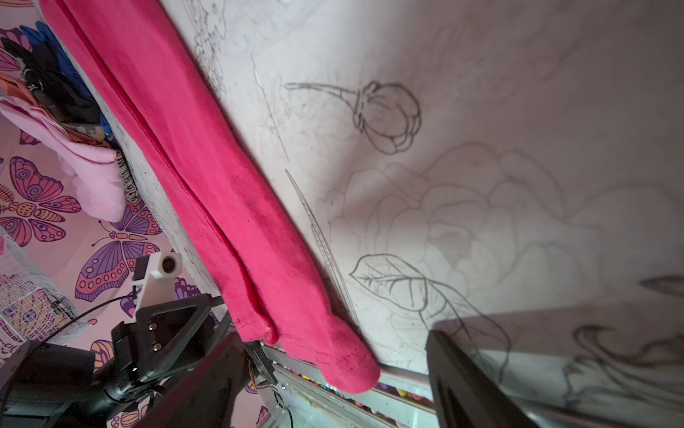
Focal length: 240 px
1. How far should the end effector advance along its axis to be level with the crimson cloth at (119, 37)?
approximately 0.131 metres
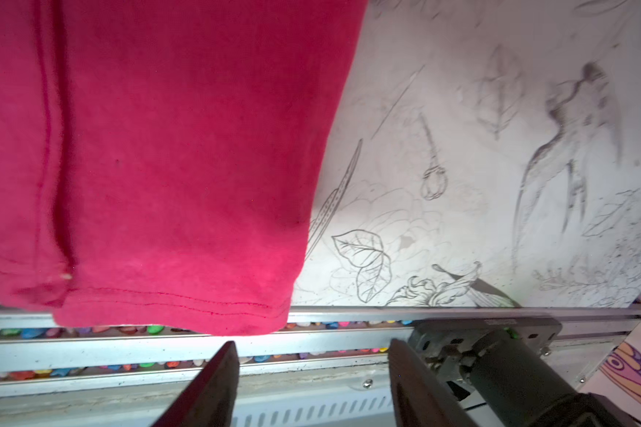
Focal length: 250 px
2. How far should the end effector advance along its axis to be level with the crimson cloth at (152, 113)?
approximately 0.044 metres
